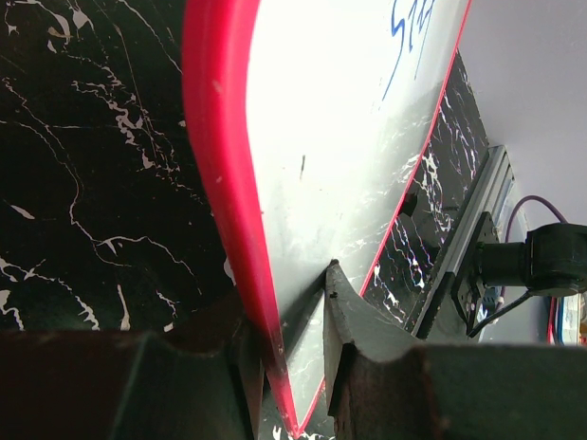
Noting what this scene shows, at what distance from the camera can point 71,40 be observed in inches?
7.61

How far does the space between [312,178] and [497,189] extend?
2.165ft

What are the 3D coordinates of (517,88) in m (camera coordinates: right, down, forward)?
(0.390, -0.229, 0.635)

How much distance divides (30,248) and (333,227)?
0.139 m

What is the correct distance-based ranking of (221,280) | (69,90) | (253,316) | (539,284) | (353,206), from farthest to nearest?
(539,284) → (221,280) → (69,90) → (353,206) → (253,316)

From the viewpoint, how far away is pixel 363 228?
166 millimetres

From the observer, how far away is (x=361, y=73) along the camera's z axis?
105 mm

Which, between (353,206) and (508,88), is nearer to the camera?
(353,206)

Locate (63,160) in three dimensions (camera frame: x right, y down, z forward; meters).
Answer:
(-0.114, -0.029, 0.182)

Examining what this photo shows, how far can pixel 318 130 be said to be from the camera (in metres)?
0.091

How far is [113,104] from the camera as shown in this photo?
0.205m

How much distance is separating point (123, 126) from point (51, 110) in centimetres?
3.5

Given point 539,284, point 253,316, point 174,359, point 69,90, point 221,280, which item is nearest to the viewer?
point 174,359

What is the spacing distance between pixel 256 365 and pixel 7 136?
0.525 ft

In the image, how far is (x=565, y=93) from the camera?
0.612 metres

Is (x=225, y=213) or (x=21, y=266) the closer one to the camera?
(x=225, y=213)

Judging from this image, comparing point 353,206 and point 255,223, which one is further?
point 353,206

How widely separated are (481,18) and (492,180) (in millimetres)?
264

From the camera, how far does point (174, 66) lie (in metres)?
0.236

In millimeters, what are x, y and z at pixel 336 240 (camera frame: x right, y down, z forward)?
(16, 7, 135)

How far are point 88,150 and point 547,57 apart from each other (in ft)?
2.263

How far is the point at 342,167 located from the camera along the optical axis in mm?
117

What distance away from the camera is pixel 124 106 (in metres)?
0.210
